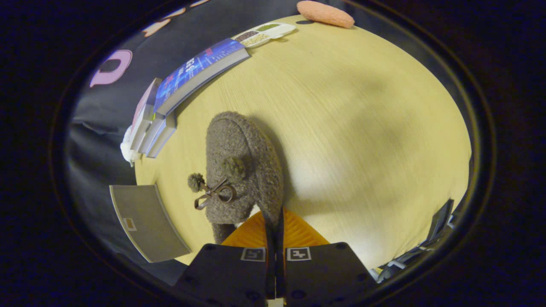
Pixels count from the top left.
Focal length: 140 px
Q1. I want to know how far the light wooden table @ (362,128) is from the camera.
a: 6 inches
b: 3 inches
A1. a

Q2. What's the as-the-crow-flies distance from the light wooden table @ (362,128) to the surface at (306,207)?
a: 2 inches
b: 5 inches
A2. b

Q3. I need to know: is the surface at (306,207) nearer the camera than the surface at (227,61) is?
a: No
b: Yes
A3. b

Q4. Which has the lower depth value, the surface at (301,223) or the surface at (303,193)?
a: the surface at (303,193)
b: the surface at (301,223)
A4. b

Q5. Along the viewing direction, how far away is the surface at (262,88)?
a: 5 inches
b: 8 inches
A5. b

Q6. Give the depth of the surface at (249,87) relative to the camera.
a: 1 inch
b: 4 inches
c: 8 inches
d: 2 inches
A6. c

